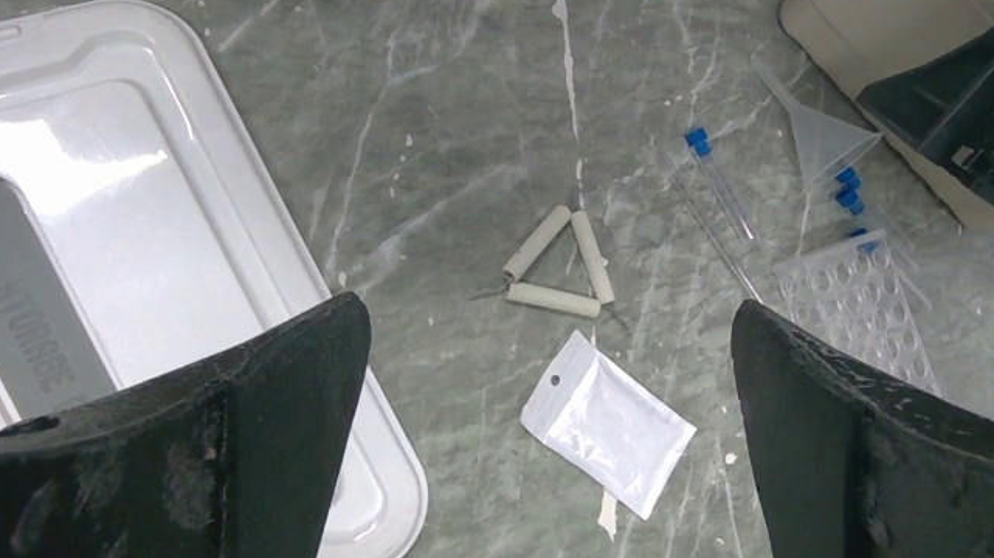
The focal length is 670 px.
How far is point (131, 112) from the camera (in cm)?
29.9
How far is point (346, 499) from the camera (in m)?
0.303
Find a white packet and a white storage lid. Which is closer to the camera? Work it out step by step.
White packet: at (593, 413), depth ≈ 36.8 cm
White storage lid: at (76, 106), depth ≈ 29.1 cm
Depths: 29.1 < 36.8
Closer: white storage lid
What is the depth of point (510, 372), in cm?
35.9
